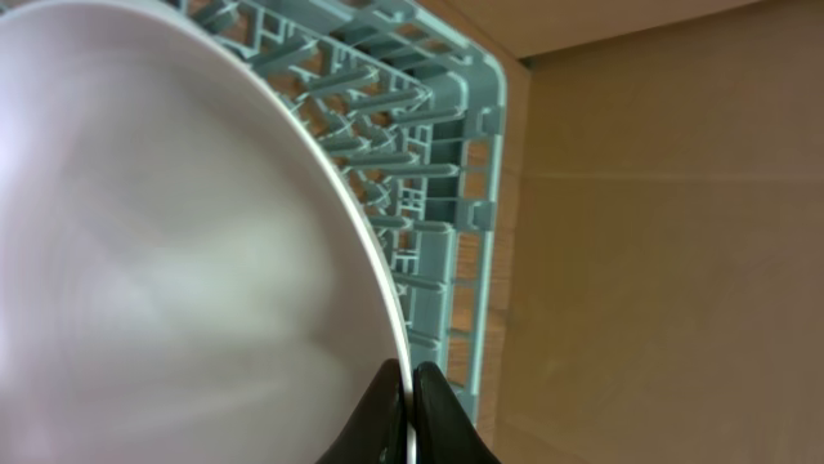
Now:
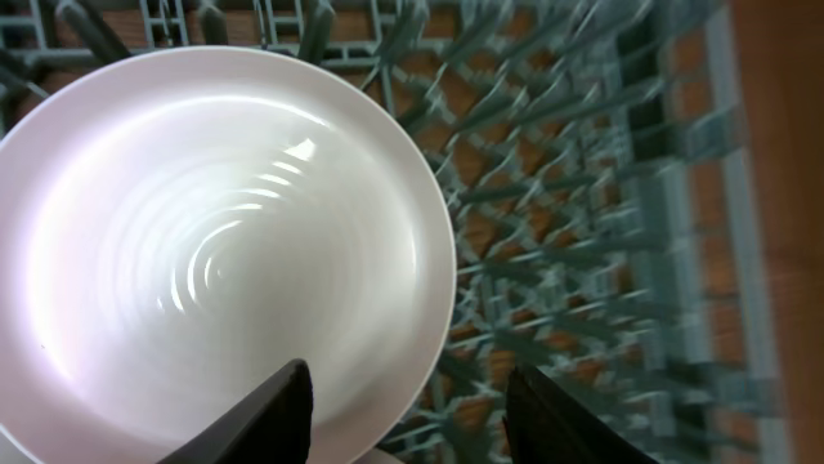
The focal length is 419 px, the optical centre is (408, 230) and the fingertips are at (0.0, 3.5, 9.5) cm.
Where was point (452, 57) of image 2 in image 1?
[314, 90]
